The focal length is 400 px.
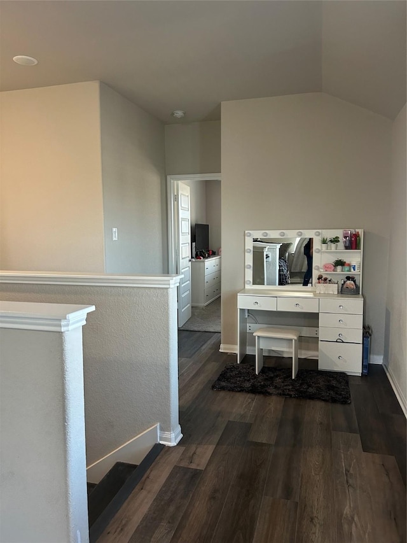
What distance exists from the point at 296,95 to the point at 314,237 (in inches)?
55.1

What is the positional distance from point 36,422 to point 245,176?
10.6ft

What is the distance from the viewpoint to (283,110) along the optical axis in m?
3.95

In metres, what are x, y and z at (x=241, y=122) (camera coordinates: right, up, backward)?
(0.39, 1.52, -4.07)

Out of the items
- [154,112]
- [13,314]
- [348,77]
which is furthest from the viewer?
[154,112]

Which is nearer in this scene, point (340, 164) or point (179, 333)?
point (340, 164)

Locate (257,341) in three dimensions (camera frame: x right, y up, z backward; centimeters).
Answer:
(48, -63, -358)

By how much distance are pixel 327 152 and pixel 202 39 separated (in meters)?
1.71

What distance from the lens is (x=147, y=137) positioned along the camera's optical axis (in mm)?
4496

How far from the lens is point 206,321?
18.7 ft

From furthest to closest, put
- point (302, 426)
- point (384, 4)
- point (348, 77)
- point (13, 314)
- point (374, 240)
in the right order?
1. point (374, 240)
2. point (348, 77)
3. point (302, 426)
4. point (384, 4)
5. point (13, 314)

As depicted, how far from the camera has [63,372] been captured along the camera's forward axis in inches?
56.4

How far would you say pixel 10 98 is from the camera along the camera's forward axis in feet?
12.5

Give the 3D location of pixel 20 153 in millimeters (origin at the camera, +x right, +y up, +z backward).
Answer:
(-1763, 1136, -3818)

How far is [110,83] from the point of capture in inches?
142

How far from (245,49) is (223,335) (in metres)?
2.73

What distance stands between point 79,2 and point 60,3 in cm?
11

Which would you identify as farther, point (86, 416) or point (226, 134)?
point (226, 134)

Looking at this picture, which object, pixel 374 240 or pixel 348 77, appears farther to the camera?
pixel 374 240

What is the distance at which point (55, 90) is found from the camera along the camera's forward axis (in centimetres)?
368

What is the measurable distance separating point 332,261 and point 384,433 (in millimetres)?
1759

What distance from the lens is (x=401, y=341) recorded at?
3020 mm

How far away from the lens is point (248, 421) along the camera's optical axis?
2736 millimetres
